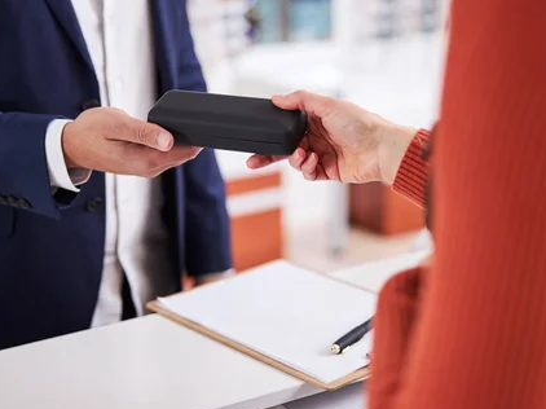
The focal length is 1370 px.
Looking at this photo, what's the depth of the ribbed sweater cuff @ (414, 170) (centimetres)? 133.1
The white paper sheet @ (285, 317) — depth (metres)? 1.512
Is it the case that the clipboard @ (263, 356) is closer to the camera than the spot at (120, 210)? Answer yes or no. Yes
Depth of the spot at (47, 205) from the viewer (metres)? 1.480
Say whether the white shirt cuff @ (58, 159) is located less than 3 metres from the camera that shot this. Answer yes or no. Yes
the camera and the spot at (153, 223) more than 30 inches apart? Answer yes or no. Yes
